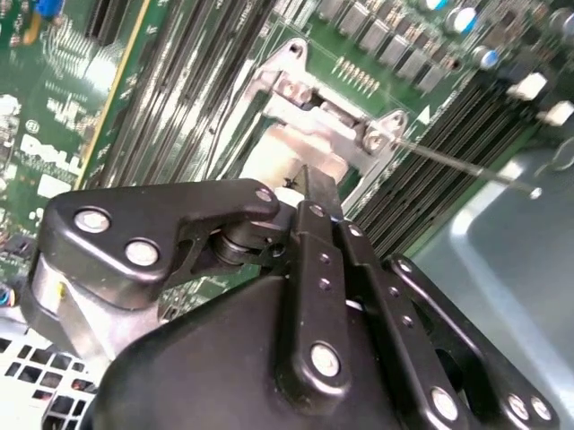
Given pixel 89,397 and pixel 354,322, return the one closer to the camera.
Pixel 354,322.
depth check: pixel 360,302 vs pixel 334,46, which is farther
Pixel 334,46.
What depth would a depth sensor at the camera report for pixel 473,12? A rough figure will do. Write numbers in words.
One hundred thirty-three millimetres.
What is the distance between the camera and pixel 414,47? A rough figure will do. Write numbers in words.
One hundred forty-five millimetres.
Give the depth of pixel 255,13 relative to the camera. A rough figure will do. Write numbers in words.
One hundred thirty-six millimetres.
